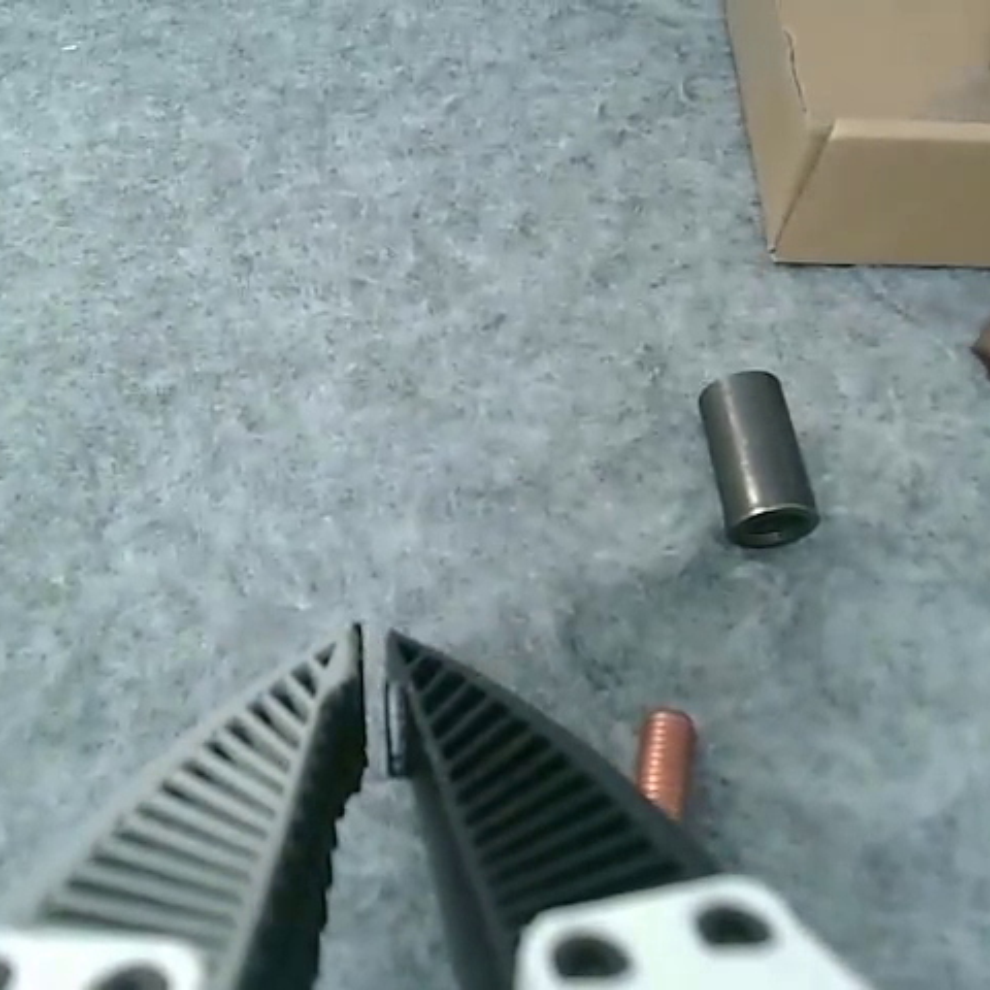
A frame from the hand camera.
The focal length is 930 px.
Q: How wide should I open the fingers to get around the spare sleeve near column 755, row 458?
A: 1.5 cm.
Q: From the image, estimate how long the spare sleeve near column 755, row 458 really is.
(a) 6.9 cm (b) 4.9 cm (c) 9.7 cm (d) 3.5 cm
A: (d) 3.5 cm
Q: From the camera, how far is the spare sleeve near column 755, row 458?
(a) 7.0 cm (b) 17.4 cm (c) 11.0 cm
A: (b) 17.4 cm
